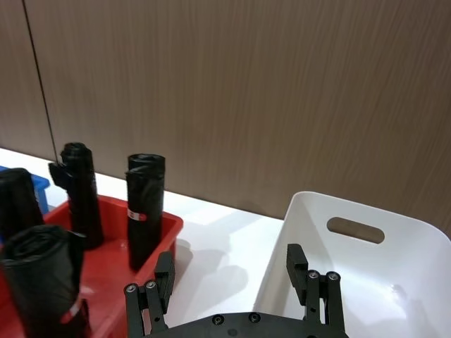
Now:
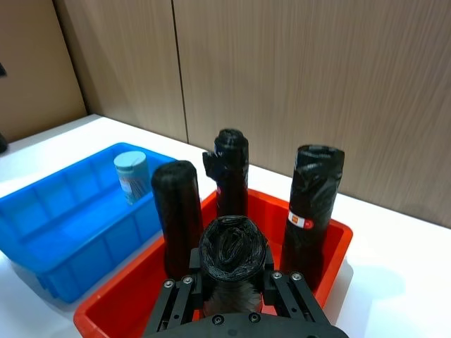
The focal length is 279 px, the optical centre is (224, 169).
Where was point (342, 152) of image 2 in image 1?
[163, 157]
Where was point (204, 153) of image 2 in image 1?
[49, 164]
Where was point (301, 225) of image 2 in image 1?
[137, 219]
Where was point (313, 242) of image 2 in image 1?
[149, 232]
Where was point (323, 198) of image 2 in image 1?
[151, 194]
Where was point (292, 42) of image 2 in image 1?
[142, 72]
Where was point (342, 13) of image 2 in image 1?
[175, 54]
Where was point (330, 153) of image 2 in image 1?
[153, 158]
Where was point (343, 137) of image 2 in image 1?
[190, 151]
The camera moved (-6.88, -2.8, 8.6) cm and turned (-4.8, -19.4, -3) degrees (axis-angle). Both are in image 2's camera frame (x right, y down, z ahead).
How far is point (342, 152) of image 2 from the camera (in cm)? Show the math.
In image 1: (163, 157)
Lens distortion: small
With the camera's turn undone = (163, 157) rotated by (4.8, 19.4, 3) degrees = (260, 133)
Shift in x = 260 - 342 = -82 px
Pixels from centre = 260 - 224 = 36 px
Depth = (focal length × move right - pixels from centre × move ahead) / shift = (279 × (-6.88) - 36 × 8.6) / (-82) = (-1919.52 - 309.6) / (-82) = -2229.12 / (-82) = 27.2 cm
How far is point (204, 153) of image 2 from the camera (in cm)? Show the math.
In image 1: (49, 164)
Lens distortion: small
With the camera's turn undone = (49, 164) rotated by (4.8, 19.4, 3) degrees = (162, 137)
Shift in x = 162 - 204 = -42 px
Pixels from centre = 162 - 224 = -62 px
Depth = (focal length × move right - pixels from centre × move ahead) / shift = (279 × (-6.88) - (-62) × 8.6) / (-42) = (-1919.52 - (-533.2)) / (-42) = -1386.32 / (-42) = 33.0 cm
